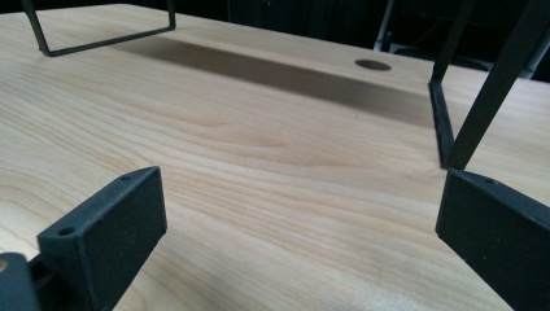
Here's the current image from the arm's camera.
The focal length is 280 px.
From the viewpoint of this photo, the surface at (64, 280) is 57 mm away.
From the surface at (61, 255) to the surface at (81, 293) it is 9 mm.
The depth of the surface at (61, 255) is 55 mm.
The picture puts the surface at (81, 293) at a depth of 57 mm.
